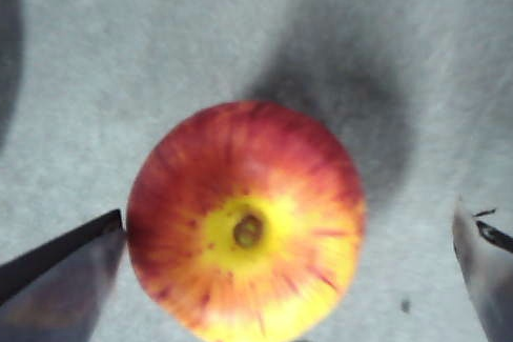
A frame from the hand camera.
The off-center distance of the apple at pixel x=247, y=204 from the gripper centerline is 0.012 meters left.
